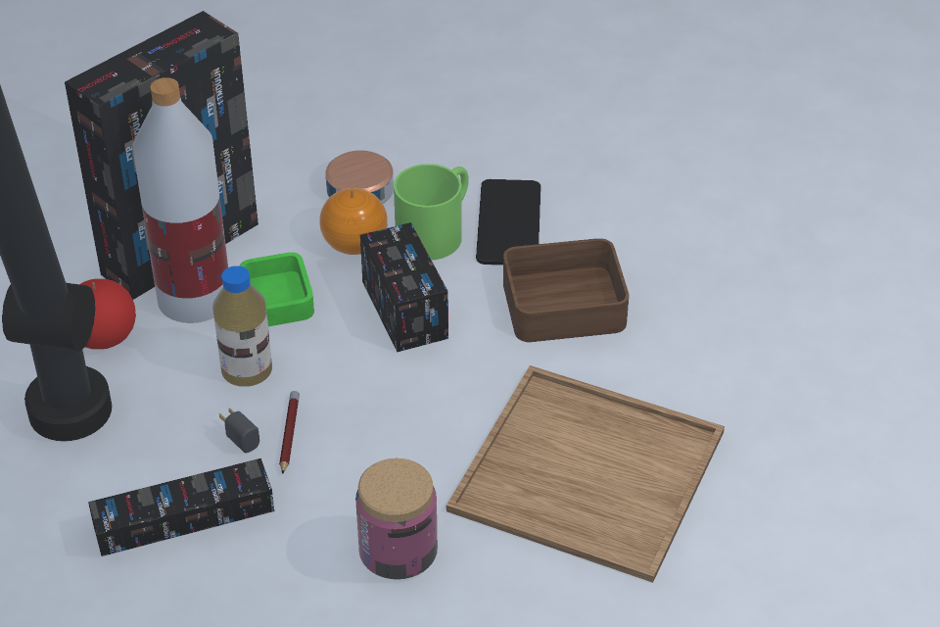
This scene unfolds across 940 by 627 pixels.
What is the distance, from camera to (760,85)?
248.5 centimetres

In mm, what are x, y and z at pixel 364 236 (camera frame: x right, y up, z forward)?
(-123, 90, 2142)

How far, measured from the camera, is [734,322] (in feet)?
7.05

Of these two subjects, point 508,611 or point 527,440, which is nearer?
point 508,611

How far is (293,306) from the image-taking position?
2131mm

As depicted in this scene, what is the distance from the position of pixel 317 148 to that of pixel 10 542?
0.72 meters

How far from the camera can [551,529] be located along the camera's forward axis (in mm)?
1917

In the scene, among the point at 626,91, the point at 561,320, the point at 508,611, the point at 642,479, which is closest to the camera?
the point at 508,611

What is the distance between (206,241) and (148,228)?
67 millimetres

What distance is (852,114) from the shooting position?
243.9cm

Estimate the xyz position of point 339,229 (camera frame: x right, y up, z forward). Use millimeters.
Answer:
(-156, 100, 2185)

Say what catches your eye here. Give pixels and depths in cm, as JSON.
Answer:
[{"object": "box", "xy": [119, 117], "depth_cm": 200.8}, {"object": "jar", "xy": [397, 518], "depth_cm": 180.5}]

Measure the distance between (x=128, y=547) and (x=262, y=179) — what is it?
0.61 m

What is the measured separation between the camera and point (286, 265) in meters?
2.20

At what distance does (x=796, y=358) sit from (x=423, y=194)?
0.50 metres

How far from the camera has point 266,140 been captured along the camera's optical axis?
2.40 meters

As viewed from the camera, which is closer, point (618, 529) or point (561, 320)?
point (618, 529)

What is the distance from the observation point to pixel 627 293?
2117mm
